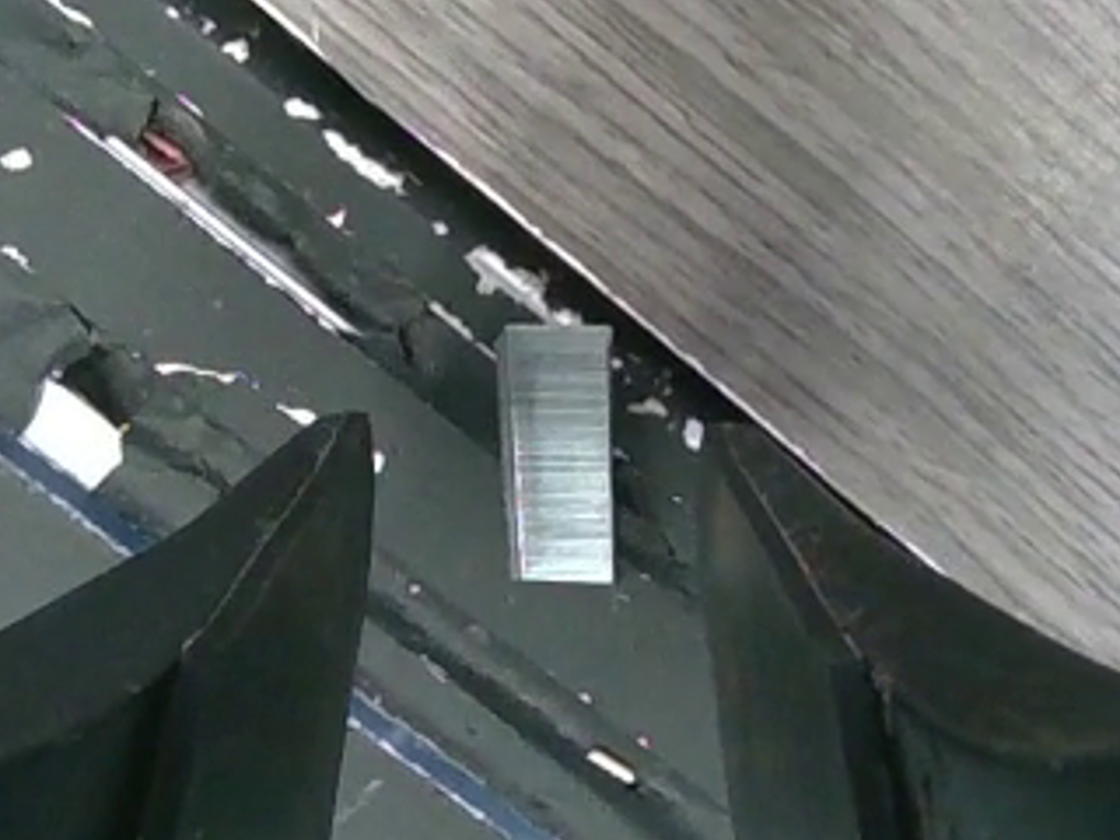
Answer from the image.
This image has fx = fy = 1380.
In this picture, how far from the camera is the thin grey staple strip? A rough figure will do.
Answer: 16 cm
